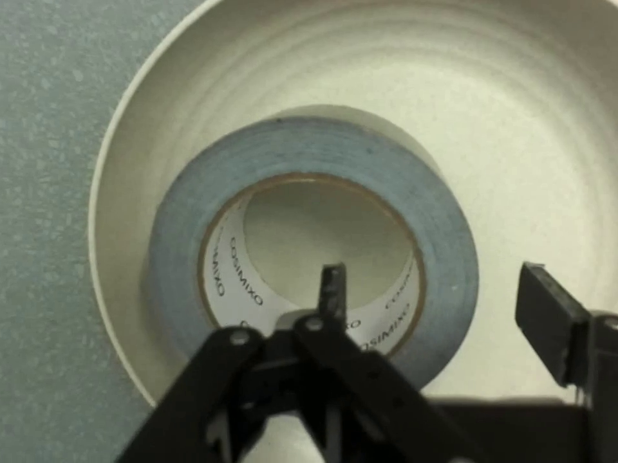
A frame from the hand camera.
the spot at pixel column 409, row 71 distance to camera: 19 centimeters
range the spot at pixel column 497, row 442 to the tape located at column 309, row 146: 10 centimeters
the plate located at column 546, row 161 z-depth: 19 centimeters
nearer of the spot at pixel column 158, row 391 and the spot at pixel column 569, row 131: The spot at pixel column 569, row 131
